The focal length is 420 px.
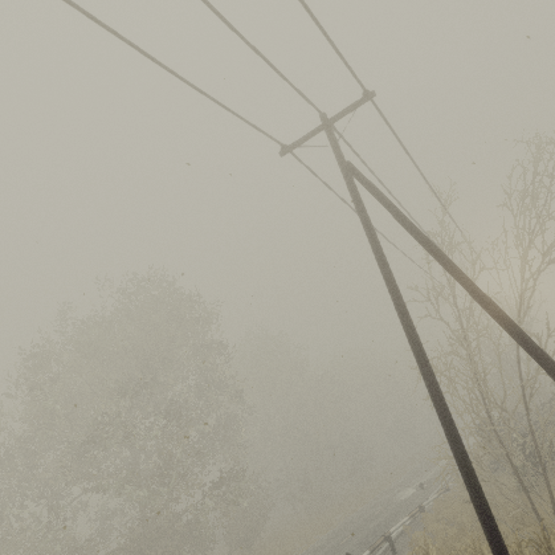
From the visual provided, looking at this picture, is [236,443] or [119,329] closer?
[119,329]

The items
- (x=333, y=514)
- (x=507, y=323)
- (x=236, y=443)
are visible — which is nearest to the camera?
(x=507, y=323)

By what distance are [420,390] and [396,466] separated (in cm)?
2468

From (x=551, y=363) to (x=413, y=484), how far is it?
1180 inches

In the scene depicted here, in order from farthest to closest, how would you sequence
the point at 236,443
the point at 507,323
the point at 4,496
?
the point at 236,443 > the point at 4,496 > the point at 507,323

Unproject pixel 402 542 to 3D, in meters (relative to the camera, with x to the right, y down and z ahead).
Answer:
(5.77, 11.97, 19.98)

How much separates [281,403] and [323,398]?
5135 millimetres

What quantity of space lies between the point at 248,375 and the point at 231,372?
124 inches

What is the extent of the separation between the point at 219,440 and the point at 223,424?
145 cm

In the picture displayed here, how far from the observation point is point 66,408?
24.1 metres

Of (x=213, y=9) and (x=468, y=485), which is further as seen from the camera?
(x=468, y=485)

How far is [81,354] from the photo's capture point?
87.6ft

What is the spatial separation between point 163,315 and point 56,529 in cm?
1129

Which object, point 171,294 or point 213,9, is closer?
point 213,9

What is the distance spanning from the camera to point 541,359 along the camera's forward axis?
735 cm

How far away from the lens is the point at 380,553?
1926 centimetres

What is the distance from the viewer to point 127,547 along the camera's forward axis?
83.7 feet

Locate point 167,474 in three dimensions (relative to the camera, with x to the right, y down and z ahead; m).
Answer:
(-5.73, 10.45, 24.37)
